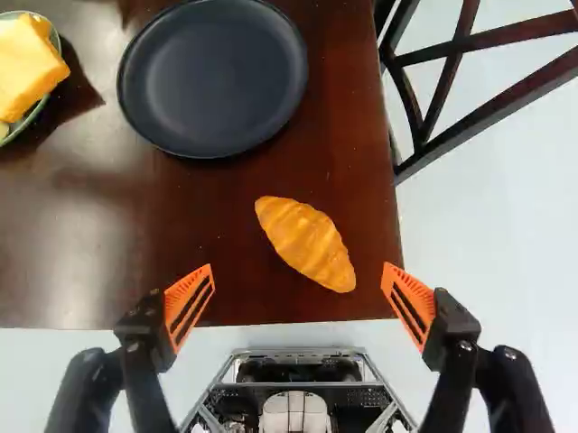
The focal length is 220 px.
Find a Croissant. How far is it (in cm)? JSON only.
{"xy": [303, 234], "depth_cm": 22.0}
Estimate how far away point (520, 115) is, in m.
1.07
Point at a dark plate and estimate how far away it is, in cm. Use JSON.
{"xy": [213, 74], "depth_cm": 29.6}
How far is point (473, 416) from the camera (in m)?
0.87
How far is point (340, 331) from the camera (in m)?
0.94
